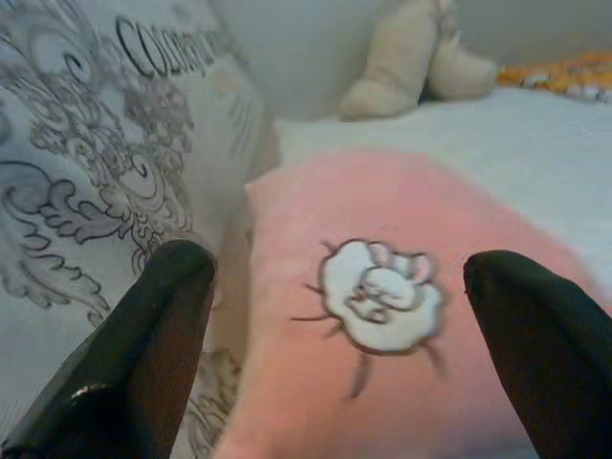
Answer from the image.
Input: Which one's further back, the spot at pixel (215, 344) or the spot at pixel (344, 379)?
Output: The farther one is the spot at pixel (215, 344).
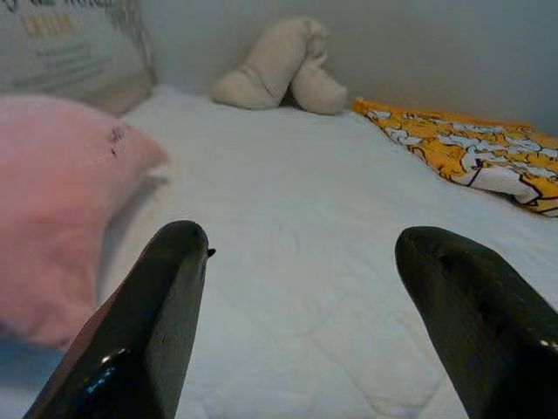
Input: Which one's further back, the spot at pixel (426, 120) or the spot at pixel (229, 388)?
Output: The farther one is the spot at pixel (426, 120).
